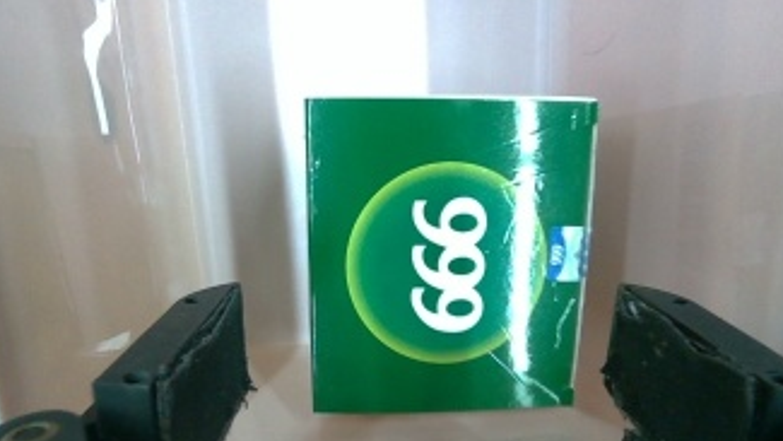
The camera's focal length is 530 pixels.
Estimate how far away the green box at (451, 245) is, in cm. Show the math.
Real span ≈ 8.3 cm
Edges: (451, 100), (451, 408)
Span in the image = 408 − 100 = 308 px
Depth = focal length × real span ÷ span in the image = 530 × 8.3 ÷ 308 = 14.3 cm
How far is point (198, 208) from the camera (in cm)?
20.6
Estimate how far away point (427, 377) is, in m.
0.146
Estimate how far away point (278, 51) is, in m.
0.194
